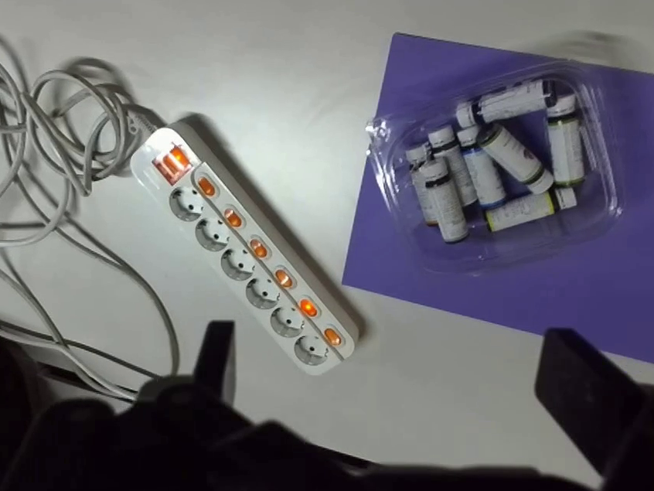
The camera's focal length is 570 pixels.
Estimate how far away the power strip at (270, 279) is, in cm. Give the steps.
Real span ~ 31.4 cm
Endpoints: (150, 136), (339, 362)
Span in the image = sqrt((339 - 150)**2 + (362 - 136)**2) = 295 px
Depth = focal length * real span / span in the image = 570 * 31.4 / 295 = 60.7 cm
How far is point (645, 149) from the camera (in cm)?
49.1
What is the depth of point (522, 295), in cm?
57.8
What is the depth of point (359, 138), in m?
0.558
